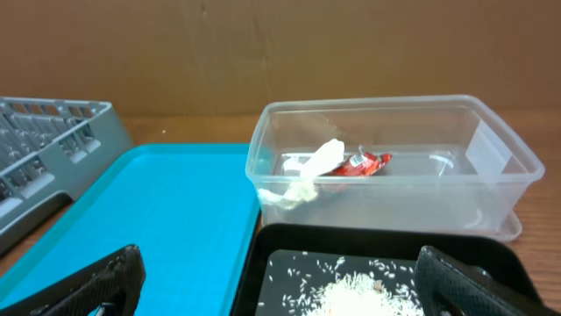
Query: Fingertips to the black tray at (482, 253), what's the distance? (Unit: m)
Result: Around 0.306 m
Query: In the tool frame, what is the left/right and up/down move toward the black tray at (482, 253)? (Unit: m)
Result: Right 0.216 m / down 0.146 m
